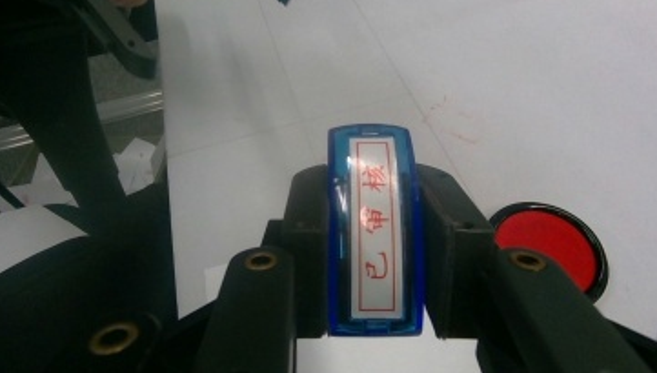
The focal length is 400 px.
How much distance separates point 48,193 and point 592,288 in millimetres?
1183

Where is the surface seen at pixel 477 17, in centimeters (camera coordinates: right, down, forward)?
(14.4, -16.3, 37.2)

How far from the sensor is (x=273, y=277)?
0.065 metres

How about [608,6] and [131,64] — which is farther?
[608,6]

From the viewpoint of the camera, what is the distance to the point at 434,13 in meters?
0.379

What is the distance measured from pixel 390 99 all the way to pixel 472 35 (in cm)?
11.2

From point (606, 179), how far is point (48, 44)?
0.447m

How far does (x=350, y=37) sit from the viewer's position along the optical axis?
1.208 feet

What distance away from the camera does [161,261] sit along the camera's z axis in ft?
0.892

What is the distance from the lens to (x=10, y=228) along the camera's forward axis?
0.973 ft

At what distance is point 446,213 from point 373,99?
10.18 inches

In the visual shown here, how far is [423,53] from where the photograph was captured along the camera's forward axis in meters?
0.349

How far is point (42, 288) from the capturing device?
0.248m

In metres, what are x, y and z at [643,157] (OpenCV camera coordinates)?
(0.224, -0.021, 0.275)

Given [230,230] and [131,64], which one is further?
[230,230]

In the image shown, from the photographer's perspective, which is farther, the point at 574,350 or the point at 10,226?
the point at 10,226

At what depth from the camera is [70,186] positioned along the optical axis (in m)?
0.479

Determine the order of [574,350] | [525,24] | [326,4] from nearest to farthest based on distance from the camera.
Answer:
1. [574,350]
2. [525,24]
3. [326,4]

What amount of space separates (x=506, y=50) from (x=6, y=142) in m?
1.460

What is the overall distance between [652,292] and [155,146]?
1.123m

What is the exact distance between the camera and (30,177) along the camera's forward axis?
1129 mm

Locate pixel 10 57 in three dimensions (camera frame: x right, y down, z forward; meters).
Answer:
(-0.261, -0.106, 0.323)

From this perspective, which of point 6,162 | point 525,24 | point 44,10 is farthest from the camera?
point 6,162
